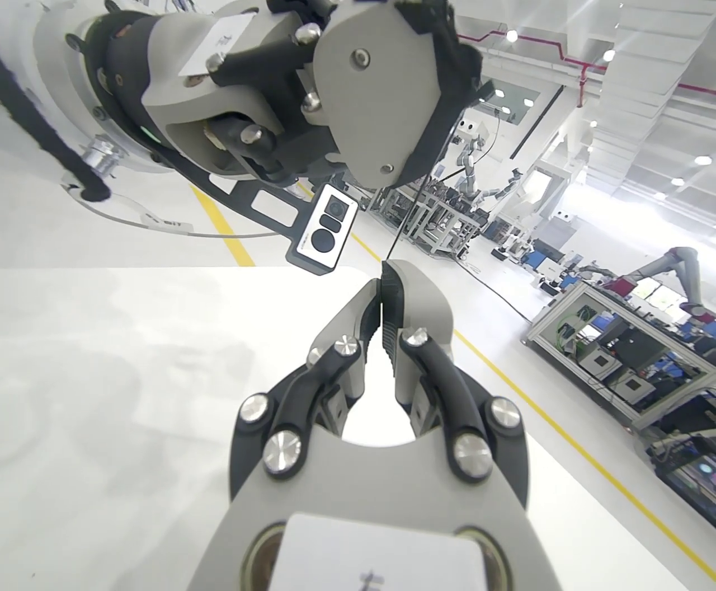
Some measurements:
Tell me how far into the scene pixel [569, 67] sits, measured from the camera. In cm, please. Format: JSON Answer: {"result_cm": 487.6}
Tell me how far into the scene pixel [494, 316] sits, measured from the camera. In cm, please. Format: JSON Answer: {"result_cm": 316.0}
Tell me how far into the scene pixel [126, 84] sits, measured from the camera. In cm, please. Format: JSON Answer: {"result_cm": 10.6}
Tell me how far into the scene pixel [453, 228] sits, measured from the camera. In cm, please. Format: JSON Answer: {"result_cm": 408.1}
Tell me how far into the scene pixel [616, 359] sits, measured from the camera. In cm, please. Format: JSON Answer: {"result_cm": 246.1}
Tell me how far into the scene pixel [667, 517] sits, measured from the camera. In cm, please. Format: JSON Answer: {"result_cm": 155.4}
